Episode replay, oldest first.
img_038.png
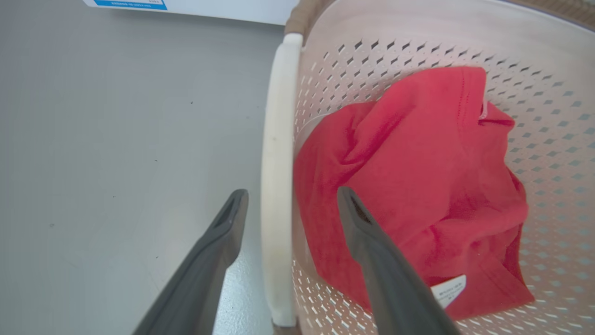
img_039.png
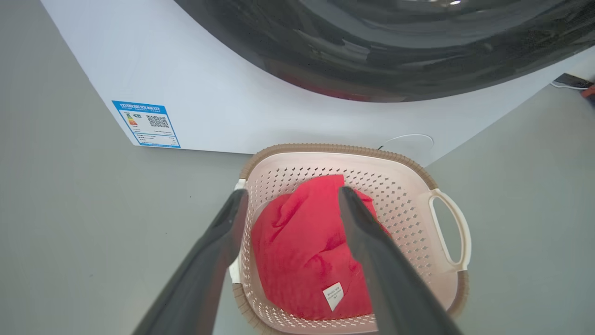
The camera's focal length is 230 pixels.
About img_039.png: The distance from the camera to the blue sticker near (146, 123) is 35cm.
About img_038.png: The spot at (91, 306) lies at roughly 20cm from the camera.
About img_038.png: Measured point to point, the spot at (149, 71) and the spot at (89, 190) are 13cm apart.
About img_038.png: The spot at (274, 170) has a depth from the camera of 7cm.
